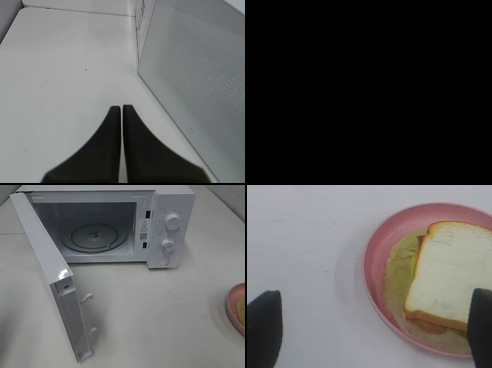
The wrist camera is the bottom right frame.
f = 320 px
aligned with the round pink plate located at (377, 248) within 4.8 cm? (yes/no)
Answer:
No
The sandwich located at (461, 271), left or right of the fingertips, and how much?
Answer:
9.9 cm right
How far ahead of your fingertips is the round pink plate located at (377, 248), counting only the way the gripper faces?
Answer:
Approx. 28.0 cm
